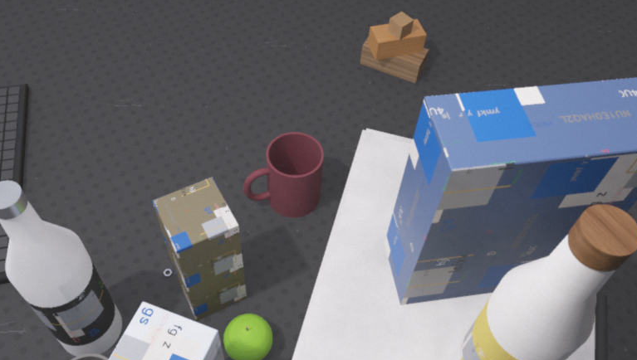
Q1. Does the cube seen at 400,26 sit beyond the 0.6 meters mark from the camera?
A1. Yes.

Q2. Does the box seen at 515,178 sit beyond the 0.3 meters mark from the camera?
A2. Yes.

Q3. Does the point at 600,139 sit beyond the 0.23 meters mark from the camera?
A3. Yes.

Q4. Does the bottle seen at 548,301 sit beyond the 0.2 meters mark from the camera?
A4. Yes.

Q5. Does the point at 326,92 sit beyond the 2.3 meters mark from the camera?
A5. No.

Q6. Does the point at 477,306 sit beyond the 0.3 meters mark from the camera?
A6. Yes.

